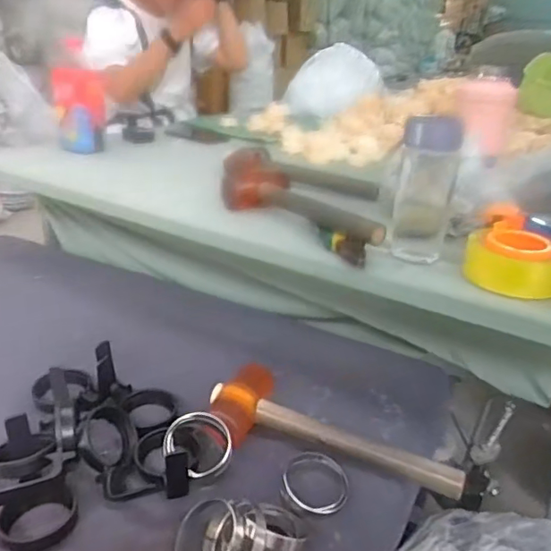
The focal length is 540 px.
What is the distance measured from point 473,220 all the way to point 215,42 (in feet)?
3.853

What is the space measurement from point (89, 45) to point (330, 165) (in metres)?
0.795

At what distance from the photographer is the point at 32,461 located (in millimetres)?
566

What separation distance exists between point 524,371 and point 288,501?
14.98 inches

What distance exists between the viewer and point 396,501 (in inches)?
23.73

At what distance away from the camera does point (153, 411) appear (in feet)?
2.207

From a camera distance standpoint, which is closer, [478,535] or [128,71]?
[478,535]

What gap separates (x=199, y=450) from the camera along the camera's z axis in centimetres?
61.9

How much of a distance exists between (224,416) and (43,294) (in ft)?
1.548

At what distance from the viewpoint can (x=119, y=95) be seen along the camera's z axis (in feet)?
4.814

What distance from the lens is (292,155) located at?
1.189m

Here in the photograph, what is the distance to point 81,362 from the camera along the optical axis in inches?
28.82

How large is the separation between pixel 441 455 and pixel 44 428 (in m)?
0.655

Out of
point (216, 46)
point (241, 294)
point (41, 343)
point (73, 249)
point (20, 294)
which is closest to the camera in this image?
point (41, 343)

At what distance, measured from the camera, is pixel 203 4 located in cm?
132.9

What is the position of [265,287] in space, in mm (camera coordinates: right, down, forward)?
(-19, 22, 983)

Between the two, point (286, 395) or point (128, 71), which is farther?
point (128, 71)

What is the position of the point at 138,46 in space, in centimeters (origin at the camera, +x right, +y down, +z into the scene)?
(-35.6, -59.4, 140.7)

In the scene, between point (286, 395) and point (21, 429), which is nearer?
point (21, 429)

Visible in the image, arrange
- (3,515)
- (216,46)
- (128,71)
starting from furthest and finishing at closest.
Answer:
(216,46)
(128,71)
(3,515)

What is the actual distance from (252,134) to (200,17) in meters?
0.321

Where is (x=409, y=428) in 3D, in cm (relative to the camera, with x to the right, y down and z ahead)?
(16.6, 19.0, 67.4)

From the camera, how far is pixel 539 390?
75.3 centimetres
